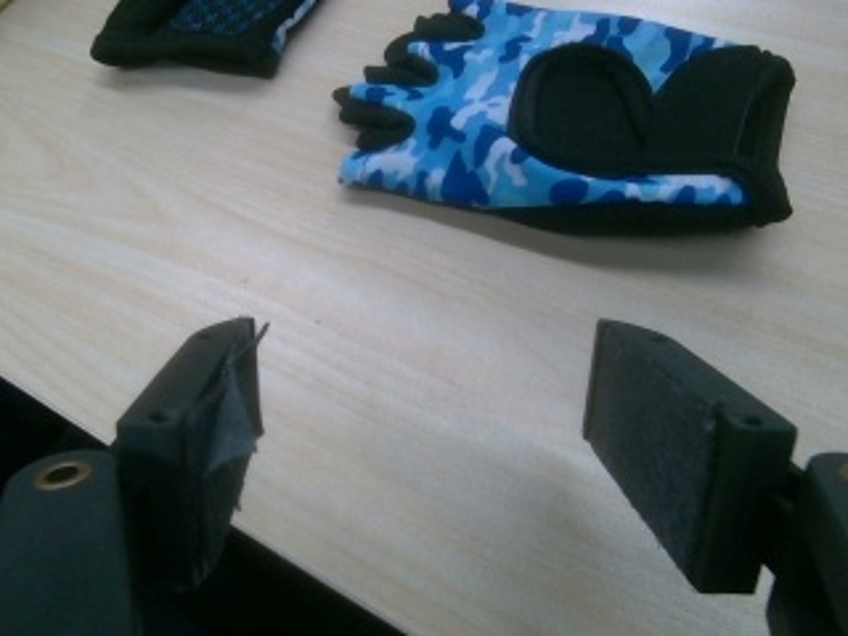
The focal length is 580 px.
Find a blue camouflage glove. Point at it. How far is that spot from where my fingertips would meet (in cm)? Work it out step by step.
Where the fingertips would meet: at (415, 351), depth ≈ 11.2 cm
Blue camouflage glove: at (563, 120), depth ≈ 16.0 cm
Ahead = object depth - fingertip depth = 16.0 - 11.2 = 4.8 cm
Right of the fingertips ≈ 4.5 cm
Down from the fingertips ≈ -6.1 cm
Distance = √(ahead² + right² + down²) = √(4.8² + 4.5² + (-6.1)²) = 9.0 cm
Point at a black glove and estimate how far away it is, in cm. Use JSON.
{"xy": [223, 35], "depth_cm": 19.8}
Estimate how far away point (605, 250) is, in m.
0.15
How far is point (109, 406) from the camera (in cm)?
14.9
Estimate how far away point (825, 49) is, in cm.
17.3
